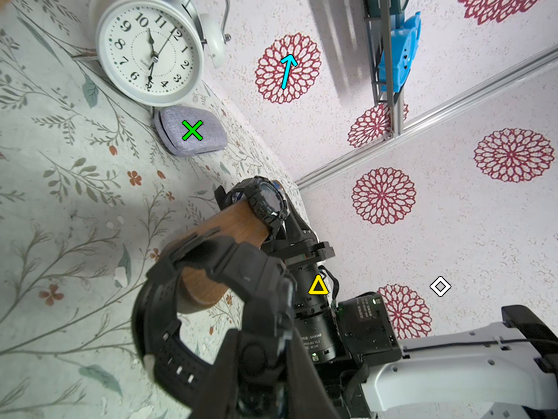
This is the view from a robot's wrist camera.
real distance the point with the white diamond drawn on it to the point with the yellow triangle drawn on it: 63.7 cm
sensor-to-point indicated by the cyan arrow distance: 53.9 cm
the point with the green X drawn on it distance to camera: 29.7 cm
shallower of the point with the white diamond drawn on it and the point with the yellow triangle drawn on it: the point with the yellow triangle drawn on it
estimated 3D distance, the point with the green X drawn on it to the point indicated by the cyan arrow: 36.5 cm
